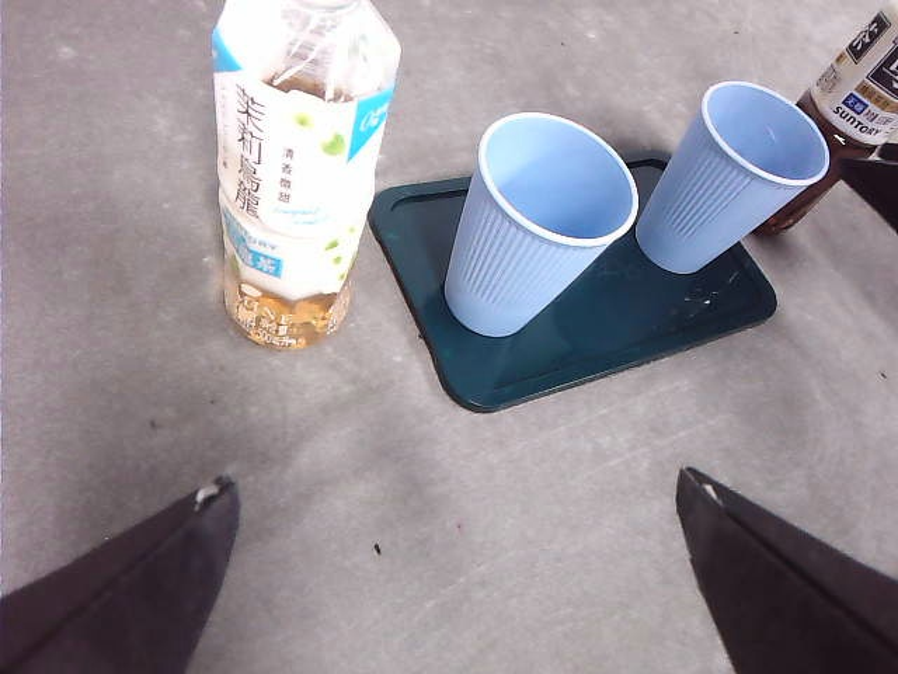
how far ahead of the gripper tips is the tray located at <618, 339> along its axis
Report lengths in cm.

27.9

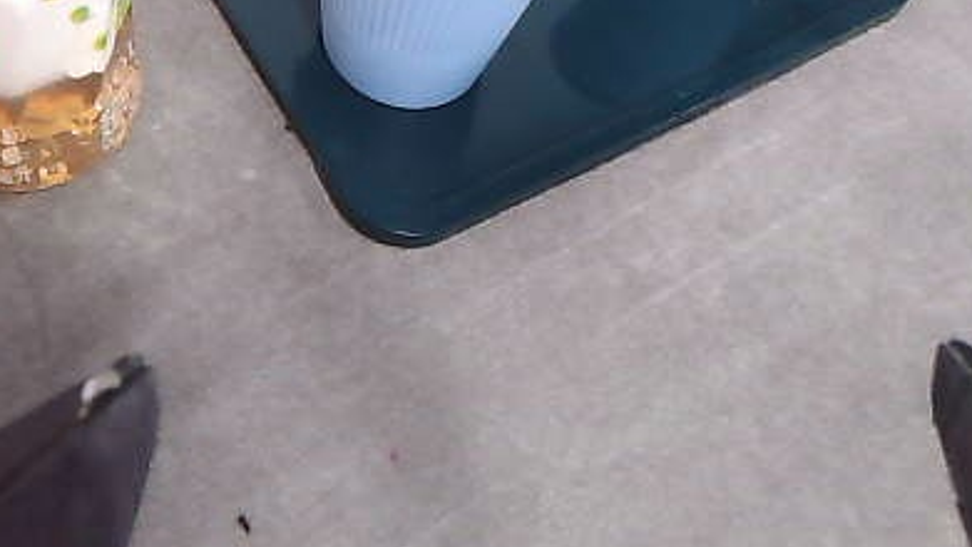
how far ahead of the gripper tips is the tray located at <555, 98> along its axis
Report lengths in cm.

26.8

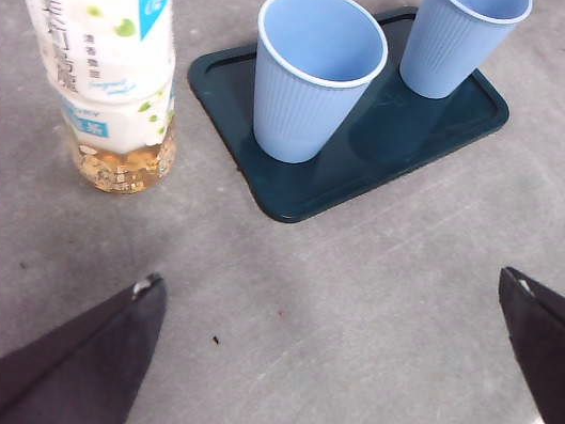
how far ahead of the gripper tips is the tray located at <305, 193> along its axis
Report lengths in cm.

23.0

